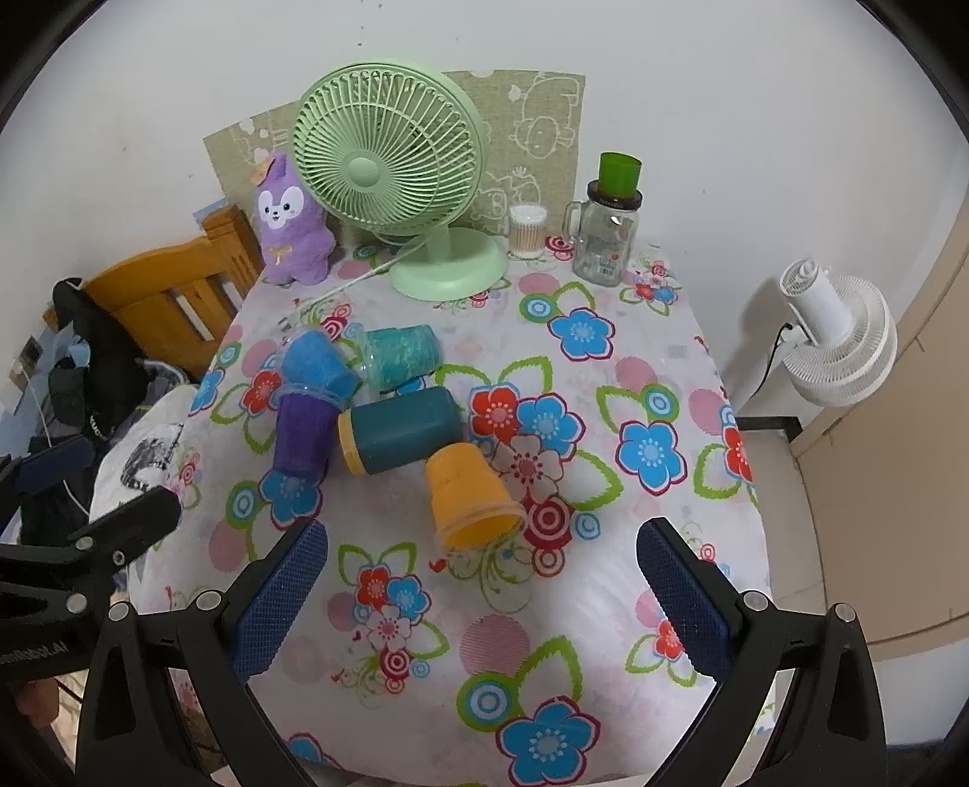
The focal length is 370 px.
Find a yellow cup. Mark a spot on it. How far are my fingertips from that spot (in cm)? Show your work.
Where the fingertips would meet: at (484, 517), depth ≈ 12.9 cm
Yellow cup: at (472, 507), depth ≈ 26.4 cm
Forward = object depth - fingertip depth = 26.4 - 12.9 = 13.5 cm
Right of the fingertips ≈ -0.8 cm
Down from the fingertips ≈ 3.0 cm
Straight-line distance = √(forward² + right² + down²) = √(13.5² + (-0.8)² + 3.0²) = 13.9 cm
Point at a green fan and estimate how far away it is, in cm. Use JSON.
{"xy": [388, 140], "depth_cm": 25.9}
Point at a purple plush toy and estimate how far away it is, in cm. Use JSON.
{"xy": [297, 244], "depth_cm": 47.1}
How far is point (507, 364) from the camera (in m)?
0.423
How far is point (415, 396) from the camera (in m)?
0.345
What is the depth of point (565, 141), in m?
0.432
